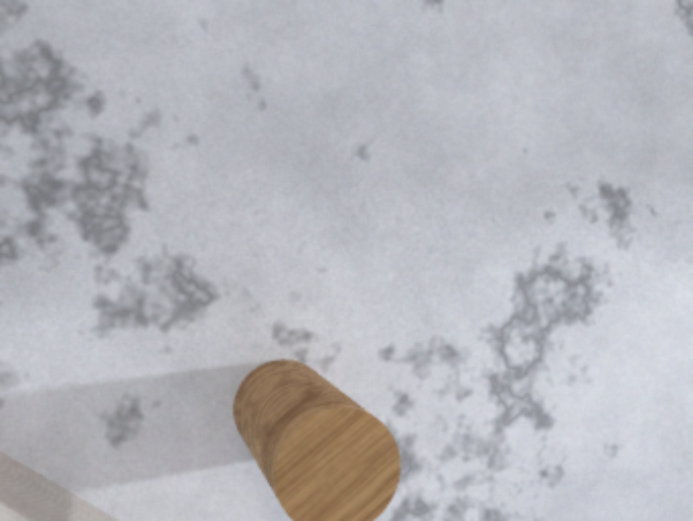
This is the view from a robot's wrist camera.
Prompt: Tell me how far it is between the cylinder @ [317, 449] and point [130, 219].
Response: 0.096 m

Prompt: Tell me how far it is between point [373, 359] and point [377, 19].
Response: 0.101 m

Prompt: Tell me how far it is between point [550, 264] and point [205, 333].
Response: 0.108 m

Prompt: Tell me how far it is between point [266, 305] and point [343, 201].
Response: 0.037 m

